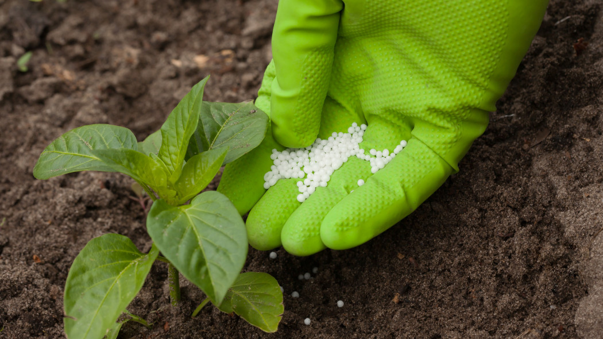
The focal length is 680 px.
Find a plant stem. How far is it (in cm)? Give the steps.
Position in the image: (173, 284)
Endpoints: (170, 262), (176, 305)
Size in the image = sqrt((176 - 170)**2 + (305 - 262)**2) = 43 px
True size ~ 2.2 cm
Depth = focal length * true size / size in the image = 680 * 2.2 / 43 = 34.8 cm
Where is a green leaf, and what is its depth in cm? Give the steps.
Position in the image: (202, 240)
Endpoints: (163, 200), (236, 278)
Size in the image = sqrt((236 - 163)**2 + (278 - 200)**2) = 107 px
True size ~ 4.5 cm
Depth = focal length * true size / size in the image = 680 * 4.5 / 107 = 28.6 cm
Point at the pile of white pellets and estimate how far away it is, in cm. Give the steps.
Position in the image: (324, 160)
Endpoints: (264, 177), (405, 141)
Size in the image = sqrt((405 - 264)**2 + (177 - 141)**2) = 146 px
True size ~ 7.8 cm
Depth = focal length * true size / size in the image = 680 * 7.8 / 146 = 36.3 cm
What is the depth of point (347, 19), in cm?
34.8
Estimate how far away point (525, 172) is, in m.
0.374
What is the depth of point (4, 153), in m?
0.446
